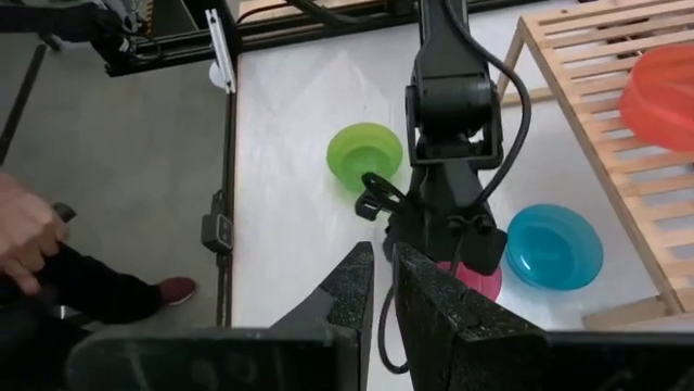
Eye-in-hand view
depth of the surface at column 166, row 249

I'd say 162.1 cm.

What is the depth value of the cyan bowl at column 553, row 246?

Looks like 50.4 cm.

Compare the surface at column 156, row 140 with the surface at column 378, row 313: which one is closer to the camera?

The surface at column 378, row 313, it seems.

If I drew a straight line from the surface at column 156, row 140 to the surface at column 43, row 98, how long would it be?

It comes to 101.8 cm.

How far would I have to move to get from the cyan bowl at column 553, row 246 to the surface at column 166, row 249 in a straight line?

It comes to 161.7 cm.

